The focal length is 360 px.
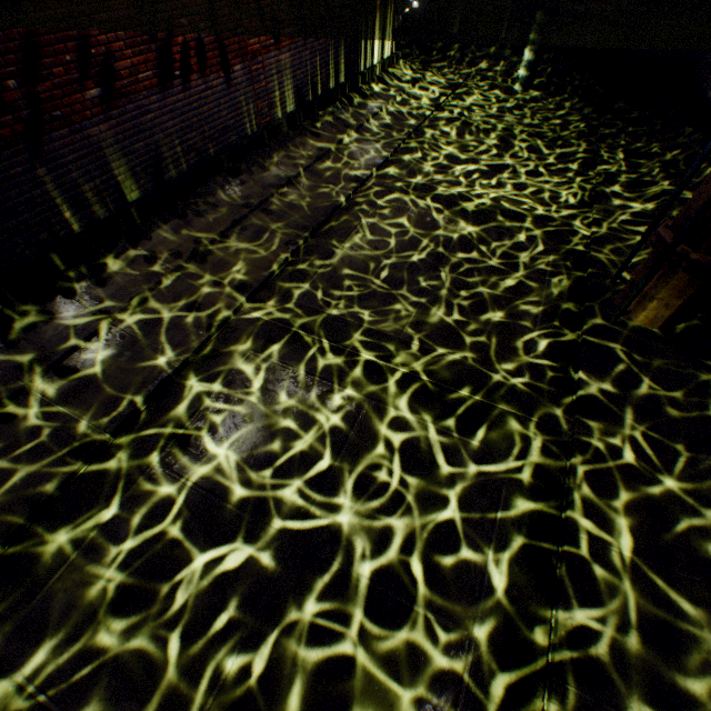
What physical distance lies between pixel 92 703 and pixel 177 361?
3416mm

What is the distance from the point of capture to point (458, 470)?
4262mm

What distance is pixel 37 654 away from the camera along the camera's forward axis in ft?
10.2

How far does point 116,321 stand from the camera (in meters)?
5.06

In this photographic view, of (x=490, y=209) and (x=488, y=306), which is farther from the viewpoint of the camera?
(x=490, y=209)

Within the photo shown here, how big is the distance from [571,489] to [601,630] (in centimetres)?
124

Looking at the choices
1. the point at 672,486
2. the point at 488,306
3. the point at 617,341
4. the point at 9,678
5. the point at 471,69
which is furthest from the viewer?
the point at 471,69

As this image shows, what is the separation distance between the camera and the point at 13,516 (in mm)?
3604

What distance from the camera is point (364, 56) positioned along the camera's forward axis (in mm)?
11109

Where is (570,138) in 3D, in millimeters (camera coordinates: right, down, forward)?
(6392, -6458, 10570)

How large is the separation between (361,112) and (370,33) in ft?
9.57

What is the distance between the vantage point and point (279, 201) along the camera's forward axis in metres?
7.39

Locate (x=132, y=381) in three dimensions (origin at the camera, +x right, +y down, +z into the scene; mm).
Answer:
(-2913, 341, 4648)

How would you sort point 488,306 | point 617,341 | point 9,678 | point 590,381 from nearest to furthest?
1. point 9,678
2. point 590,381
3. point 617,341
4. point 488,306

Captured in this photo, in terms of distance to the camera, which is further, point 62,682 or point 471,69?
point 471,69

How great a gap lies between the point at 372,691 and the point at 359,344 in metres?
3.78

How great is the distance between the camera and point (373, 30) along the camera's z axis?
11.1 metres

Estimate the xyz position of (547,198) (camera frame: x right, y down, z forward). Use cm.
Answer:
(459, -376, 851)

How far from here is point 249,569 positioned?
11.8 feet

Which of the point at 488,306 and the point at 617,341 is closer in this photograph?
the point at 617,341

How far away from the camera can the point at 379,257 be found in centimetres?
696

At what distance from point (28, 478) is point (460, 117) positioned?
14.1 metres

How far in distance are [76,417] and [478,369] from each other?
5210 millimetres
